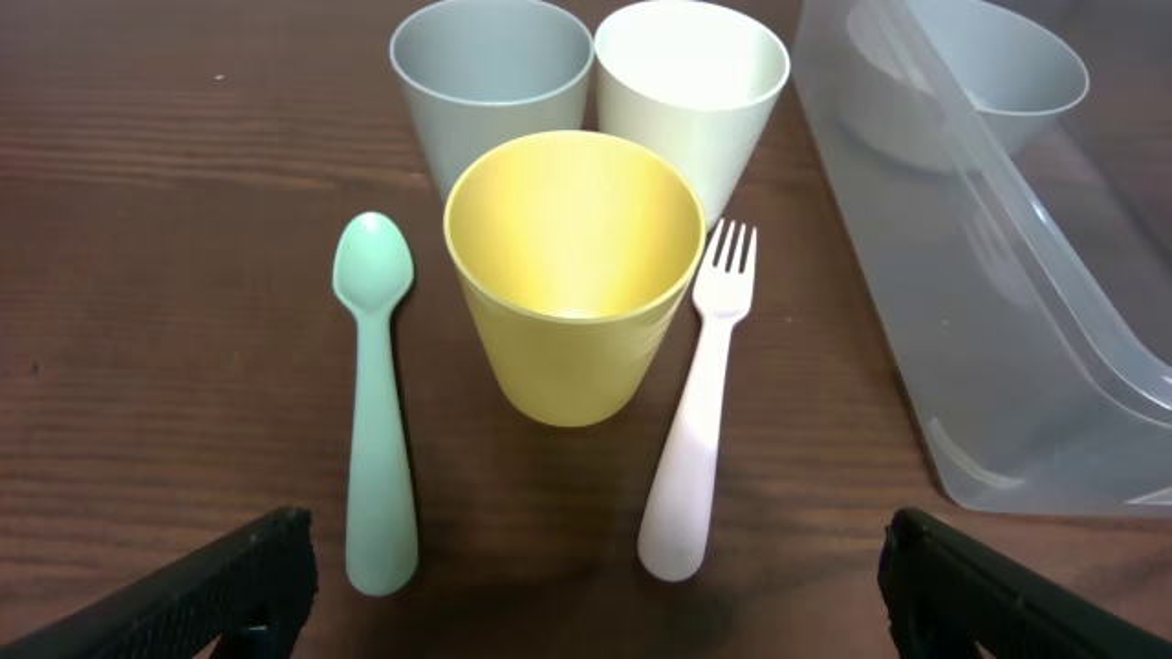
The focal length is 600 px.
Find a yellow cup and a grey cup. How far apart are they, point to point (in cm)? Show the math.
Yellow cup: pixel (572, 213), depth ≈ 20.8 cm
Grey cup: pixel (489, 55), depth ≈ 25.1 cm
Offset in the image plane ≈ 8.4 cm
Depth offset = 25.1 - 20.8 = 4.3 cm
Total distance = √(offset in the image plane² + depth offset²) = √(8.4² + 4.3²) = 9.4 cm
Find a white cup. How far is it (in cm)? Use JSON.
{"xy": [693, 72], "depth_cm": 26.0}
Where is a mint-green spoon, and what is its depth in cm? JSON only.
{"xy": [372, 259], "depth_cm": 25.0}
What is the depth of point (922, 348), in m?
0.224
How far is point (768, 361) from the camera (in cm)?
24.6
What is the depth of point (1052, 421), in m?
0.162
